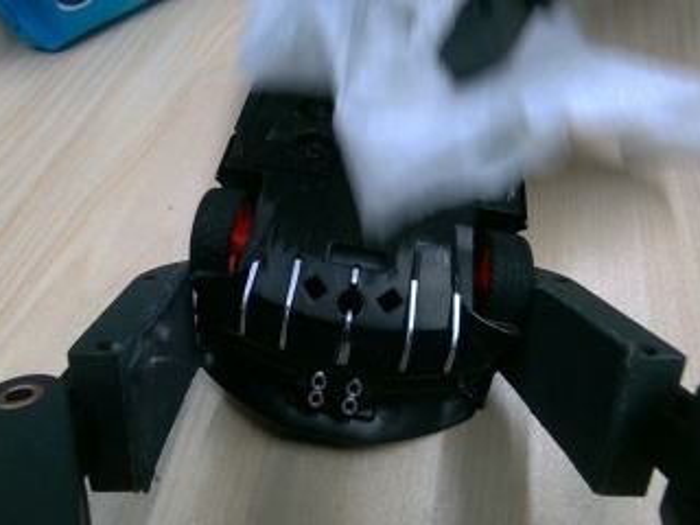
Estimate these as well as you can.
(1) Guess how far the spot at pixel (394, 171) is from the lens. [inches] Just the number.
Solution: 3.1
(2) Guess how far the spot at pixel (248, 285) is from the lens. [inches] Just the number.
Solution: 3.2
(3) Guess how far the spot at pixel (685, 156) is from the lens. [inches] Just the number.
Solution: 6.0
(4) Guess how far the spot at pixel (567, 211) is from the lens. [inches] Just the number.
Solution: 5.6
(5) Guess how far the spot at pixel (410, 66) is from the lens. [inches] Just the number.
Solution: 3.5
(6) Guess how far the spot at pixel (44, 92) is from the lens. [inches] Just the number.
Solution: 6.8
